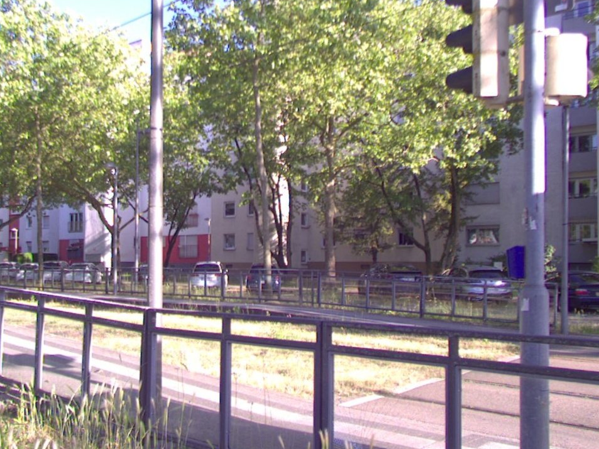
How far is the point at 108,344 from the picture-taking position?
9.74 metres

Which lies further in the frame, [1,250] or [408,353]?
[1,250]

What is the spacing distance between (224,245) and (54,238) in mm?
22922

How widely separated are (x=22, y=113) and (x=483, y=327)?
24013mm

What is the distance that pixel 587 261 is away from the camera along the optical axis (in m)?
40.6

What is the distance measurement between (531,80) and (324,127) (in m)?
25.4

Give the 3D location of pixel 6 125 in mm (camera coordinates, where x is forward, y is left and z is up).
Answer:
(28904, 14143, 4685)

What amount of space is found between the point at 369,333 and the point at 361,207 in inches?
1033

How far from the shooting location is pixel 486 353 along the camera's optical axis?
9.84 metres

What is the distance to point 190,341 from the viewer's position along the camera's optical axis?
1067 centimetres

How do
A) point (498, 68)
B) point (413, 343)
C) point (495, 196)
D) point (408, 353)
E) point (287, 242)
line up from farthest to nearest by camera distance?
point (495, 196)
point (287, 242)
point (413, 343)
point (408, 353)
point (498, 68)

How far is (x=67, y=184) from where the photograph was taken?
40691 mm

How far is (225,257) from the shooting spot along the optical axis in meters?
54.2

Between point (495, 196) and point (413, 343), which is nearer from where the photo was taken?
point (413, 343)

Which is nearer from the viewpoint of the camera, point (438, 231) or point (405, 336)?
point (405, 336)

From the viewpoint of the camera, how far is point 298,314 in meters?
14.1

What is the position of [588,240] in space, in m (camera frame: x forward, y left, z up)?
(39.33, -16.73, -0.98)

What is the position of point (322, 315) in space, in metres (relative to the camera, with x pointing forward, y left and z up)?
(14.30, -0.47, -2.01)

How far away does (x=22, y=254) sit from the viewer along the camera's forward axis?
68.4m

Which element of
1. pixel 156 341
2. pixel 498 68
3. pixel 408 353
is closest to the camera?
pixel 498 68

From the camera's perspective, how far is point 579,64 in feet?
13.5

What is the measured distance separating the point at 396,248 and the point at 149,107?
4295cm

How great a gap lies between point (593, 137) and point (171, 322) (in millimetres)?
35367
